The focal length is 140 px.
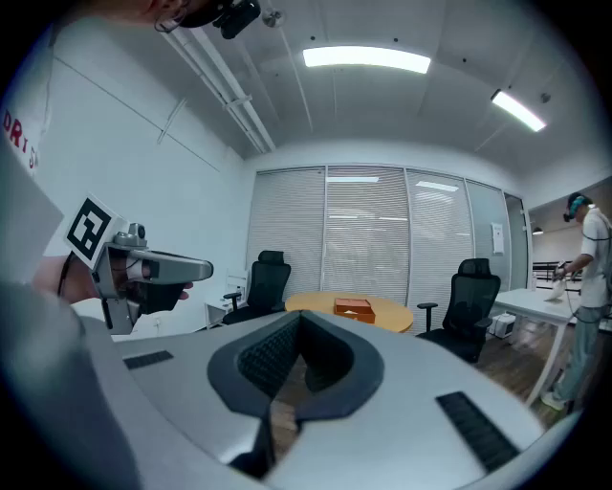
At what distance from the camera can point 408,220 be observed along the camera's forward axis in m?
1.611

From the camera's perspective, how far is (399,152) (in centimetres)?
170.6

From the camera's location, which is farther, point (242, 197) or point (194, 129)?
point (242, 197)

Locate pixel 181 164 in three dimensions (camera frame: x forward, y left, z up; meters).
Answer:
(1.137, 1.326, 0.828)

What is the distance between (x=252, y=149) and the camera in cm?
217.8

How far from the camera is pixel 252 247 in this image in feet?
6.565

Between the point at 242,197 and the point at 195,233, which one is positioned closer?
the point at 195,233

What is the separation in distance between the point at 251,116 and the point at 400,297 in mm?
3044

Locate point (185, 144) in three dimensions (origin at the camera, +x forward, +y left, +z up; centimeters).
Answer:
(111.9, 132.2, 106.0)

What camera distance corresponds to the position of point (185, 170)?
119.9cm

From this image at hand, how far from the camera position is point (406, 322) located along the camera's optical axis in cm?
71.7

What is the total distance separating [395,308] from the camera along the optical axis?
1.005 meters

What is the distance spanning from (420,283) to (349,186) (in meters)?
1.561

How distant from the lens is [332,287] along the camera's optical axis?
1.727 meters

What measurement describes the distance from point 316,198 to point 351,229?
62.2 cm

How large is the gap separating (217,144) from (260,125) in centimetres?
66.0

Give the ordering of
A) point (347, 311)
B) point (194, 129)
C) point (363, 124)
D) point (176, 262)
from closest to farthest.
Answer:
point (176, 262) → point (347, 311) → point (194, 129) → point (363, 124)

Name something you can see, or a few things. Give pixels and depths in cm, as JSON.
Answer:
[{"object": "box", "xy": [354, 307], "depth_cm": 89.8}, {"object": "table", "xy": [382, 313], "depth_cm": 91.3}]
